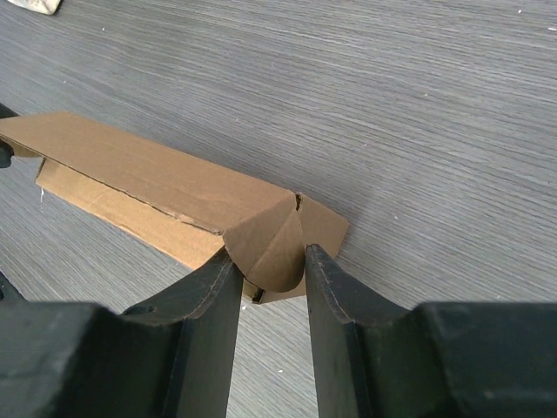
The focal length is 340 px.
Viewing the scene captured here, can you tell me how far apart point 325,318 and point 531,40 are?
8.68 inches

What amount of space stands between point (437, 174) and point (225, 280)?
6.38 inches

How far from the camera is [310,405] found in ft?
0.710

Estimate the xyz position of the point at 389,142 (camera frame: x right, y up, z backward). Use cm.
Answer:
(7.2, 4.4, -22.4)

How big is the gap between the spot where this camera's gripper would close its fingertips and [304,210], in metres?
0.024

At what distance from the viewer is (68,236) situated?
0.333 meters

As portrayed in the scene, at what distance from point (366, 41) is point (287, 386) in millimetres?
244

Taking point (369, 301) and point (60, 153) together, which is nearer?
point (369, 301)

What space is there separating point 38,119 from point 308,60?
185 millimetres

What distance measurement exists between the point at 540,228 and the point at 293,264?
0.463 ft

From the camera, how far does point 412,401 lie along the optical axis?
40mm

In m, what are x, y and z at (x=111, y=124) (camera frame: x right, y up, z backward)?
(-0.166, 0.082, -0.334)

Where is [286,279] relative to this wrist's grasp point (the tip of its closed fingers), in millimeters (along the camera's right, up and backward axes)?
(6, -12, 5)

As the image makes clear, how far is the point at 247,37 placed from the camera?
28.5cm

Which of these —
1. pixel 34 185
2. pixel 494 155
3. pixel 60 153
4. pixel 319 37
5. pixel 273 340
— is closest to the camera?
pixel 60 153

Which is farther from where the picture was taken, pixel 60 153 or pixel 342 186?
pixel 342 186

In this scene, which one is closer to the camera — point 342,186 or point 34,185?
point 342,186

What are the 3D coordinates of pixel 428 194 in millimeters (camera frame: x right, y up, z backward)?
(91, 9, -208)

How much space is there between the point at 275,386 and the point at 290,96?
207mm

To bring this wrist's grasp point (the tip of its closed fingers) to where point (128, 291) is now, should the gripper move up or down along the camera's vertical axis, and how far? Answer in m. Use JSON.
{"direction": "down", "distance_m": 0.053}

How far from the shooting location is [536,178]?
188 millimetres

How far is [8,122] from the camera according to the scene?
192mm

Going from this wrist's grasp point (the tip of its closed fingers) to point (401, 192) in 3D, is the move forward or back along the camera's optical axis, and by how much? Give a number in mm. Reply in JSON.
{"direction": "forward", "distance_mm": 66}

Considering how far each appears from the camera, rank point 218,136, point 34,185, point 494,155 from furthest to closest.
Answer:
point 34,185, point 218,136, point 494,155

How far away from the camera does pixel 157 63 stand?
32.3 cm

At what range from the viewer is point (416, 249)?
206 mm

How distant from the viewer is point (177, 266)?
275mm
